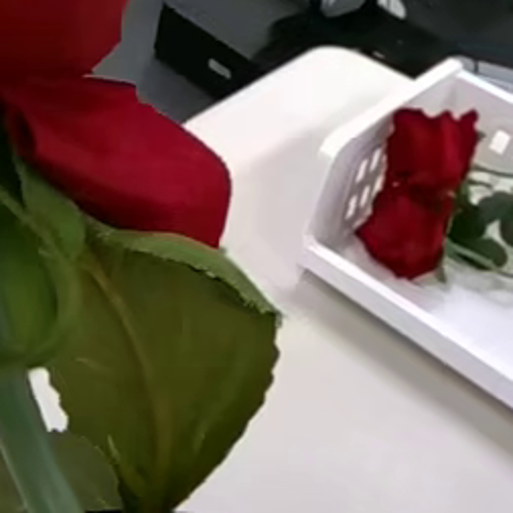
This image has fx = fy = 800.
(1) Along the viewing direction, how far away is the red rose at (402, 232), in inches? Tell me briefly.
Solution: The range from the camera to the red rose at (402, 232) is 26.7 in.
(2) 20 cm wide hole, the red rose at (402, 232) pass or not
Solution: Yep
